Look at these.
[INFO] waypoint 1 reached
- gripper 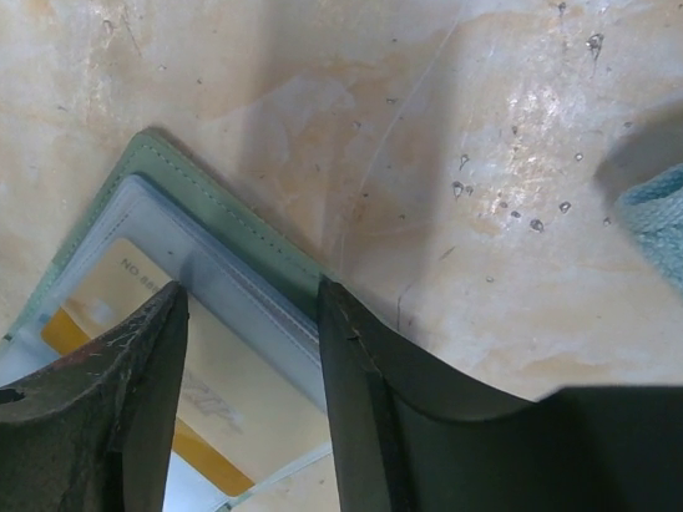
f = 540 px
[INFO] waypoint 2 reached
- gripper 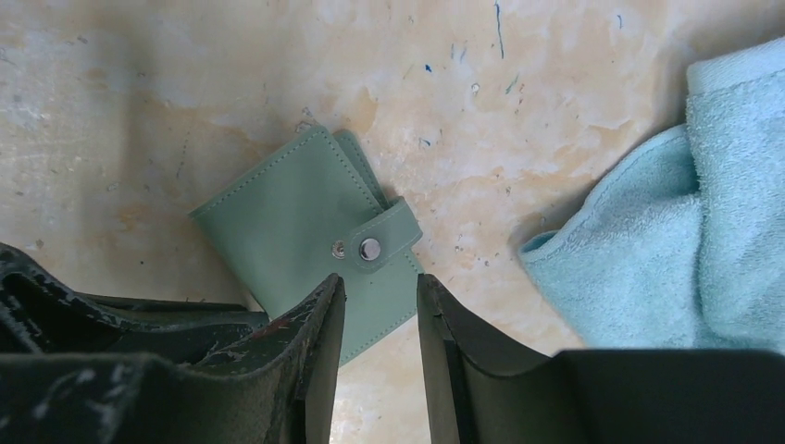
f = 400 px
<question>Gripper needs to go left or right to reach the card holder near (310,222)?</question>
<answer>left</answer>
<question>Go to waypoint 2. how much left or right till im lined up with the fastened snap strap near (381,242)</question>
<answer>1mm to the left</answer>
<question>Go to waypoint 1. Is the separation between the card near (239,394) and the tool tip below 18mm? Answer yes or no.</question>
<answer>no</answer>
